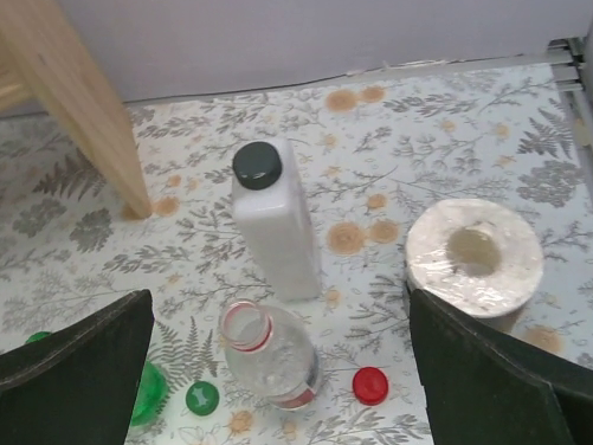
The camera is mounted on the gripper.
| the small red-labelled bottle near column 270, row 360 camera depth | 30.3 cm. |
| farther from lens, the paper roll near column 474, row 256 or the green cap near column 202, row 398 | The green cap. |
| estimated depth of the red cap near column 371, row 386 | 40.5 cm. |
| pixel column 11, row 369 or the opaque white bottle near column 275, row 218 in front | Pixel column 11, row 369. |
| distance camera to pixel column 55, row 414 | 8.4 cm. |
